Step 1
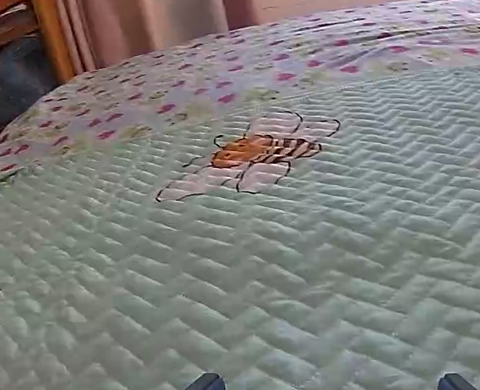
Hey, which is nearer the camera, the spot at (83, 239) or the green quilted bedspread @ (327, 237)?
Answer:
the green quilted bedspread @ (327, 237)
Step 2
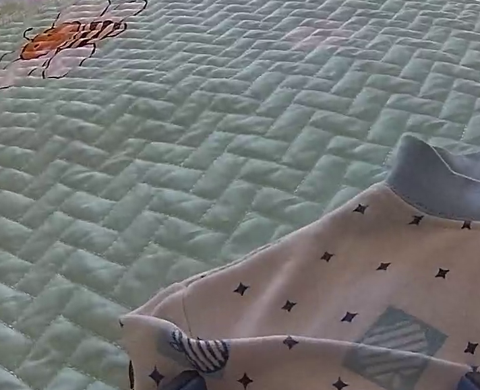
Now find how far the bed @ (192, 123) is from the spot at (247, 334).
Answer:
5.6 inches
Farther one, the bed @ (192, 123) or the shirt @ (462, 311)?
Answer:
the bed
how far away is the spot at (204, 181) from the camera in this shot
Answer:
9.1 inches
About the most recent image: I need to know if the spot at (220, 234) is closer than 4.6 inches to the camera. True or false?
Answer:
false
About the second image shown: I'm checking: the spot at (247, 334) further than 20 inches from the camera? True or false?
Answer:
false
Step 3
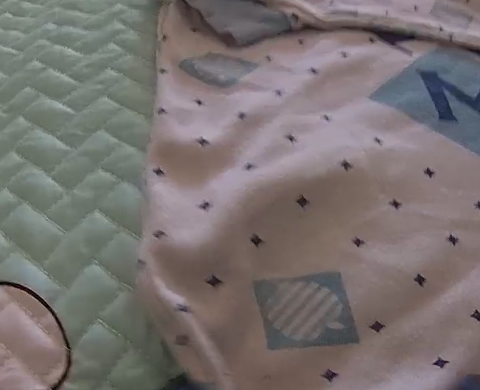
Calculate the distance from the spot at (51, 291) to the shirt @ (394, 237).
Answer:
4.8 inches
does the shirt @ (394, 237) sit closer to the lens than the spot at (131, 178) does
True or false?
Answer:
true
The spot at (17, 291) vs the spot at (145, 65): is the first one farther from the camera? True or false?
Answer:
false
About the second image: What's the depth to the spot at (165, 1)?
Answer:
17.3 inches
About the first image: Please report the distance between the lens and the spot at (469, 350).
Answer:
7.4 inches
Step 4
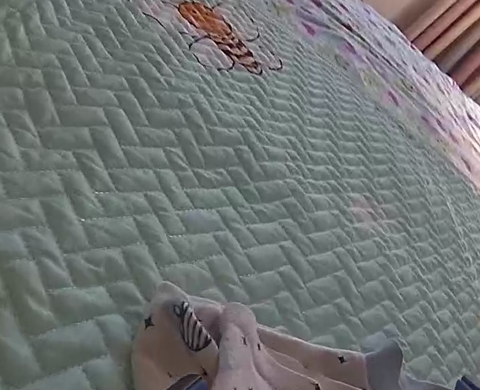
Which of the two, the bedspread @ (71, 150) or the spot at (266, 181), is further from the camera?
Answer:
the spot at (266, 181)
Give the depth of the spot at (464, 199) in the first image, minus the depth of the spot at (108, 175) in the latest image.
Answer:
1.7 inches
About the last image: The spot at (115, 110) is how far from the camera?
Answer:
11.4 inches
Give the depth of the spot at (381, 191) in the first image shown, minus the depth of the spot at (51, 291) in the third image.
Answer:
6.5 inches
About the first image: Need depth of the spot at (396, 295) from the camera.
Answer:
9.2 inches
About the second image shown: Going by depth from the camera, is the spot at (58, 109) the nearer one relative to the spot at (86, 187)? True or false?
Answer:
false
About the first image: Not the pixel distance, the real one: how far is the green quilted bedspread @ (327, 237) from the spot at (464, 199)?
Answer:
3.6 inches
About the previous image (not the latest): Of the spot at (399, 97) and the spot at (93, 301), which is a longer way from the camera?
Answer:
the spot at (399, 97)
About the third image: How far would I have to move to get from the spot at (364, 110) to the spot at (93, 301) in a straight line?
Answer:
5.1 inches
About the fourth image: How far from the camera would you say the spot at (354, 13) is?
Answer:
40.9 inches
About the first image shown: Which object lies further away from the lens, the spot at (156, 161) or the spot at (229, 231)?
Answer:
the spot at (156, 161)
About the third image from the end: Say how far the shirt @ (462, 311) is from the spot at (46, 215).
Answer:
7.5 inches
